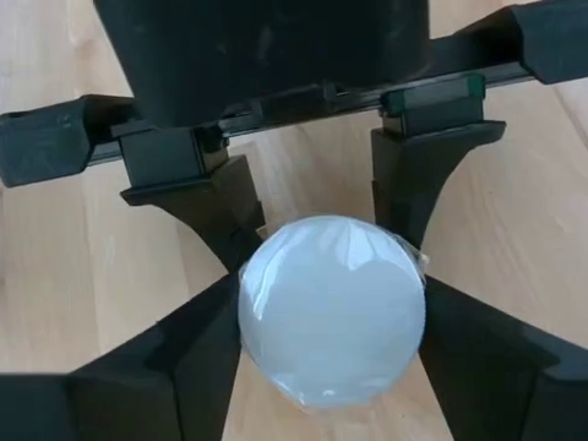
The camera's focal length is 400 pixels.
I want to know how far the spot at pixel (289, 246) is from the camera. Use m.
I'd say 0.100 m.

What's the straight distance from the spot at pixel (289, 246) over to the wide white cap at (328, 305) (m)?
That's roughly 0.018 m.

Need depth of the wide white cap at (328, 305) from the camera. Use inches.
Depth: 3.7 in.

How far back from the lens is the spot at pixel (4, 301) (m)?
The spot at pixel (4, 301) sits about 0.193 m away.

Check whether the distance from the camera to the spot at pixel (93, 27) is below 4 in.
No

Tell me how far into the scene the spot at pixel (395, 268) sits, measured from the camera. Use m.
It's about 0.096 m away.

